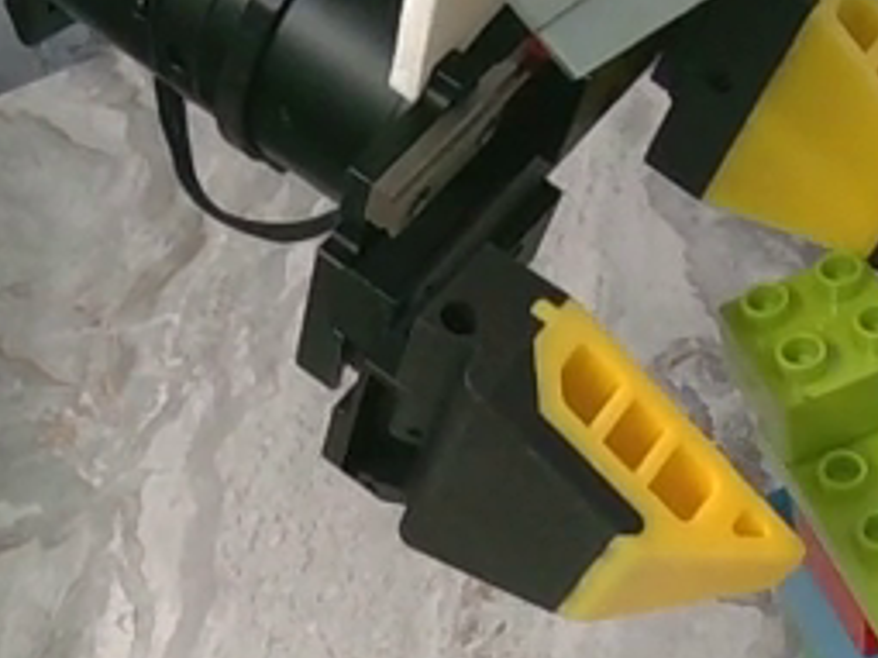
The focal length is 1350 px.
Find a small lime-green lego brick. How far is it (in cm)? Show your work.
Location: (828, 353)
Edges: (797, 274), (862, 433)
Apparent size = sqrt((862 - 797)^2 + (433 - 274)^2) = 172 px
Real size: about 3.6 cm
Distance from the camera = focal length * real size / apparent size = 1350 * 3.6 / 172 = 28.3 cm
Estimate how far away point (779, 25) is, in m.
0.26
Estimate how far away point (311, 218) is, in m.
0.53
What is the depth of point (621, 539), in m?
0.21
